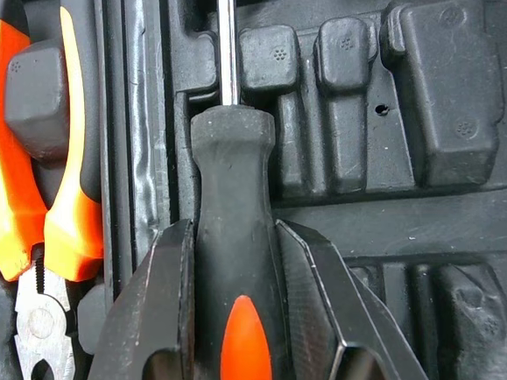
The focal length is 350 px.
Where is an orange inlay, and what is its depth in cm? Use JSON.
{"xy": [231, 348], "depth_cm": 7.5}
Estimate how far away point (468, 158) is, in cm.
8.8
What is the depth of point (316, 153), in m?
0.104
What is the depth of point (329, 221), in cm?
11.1
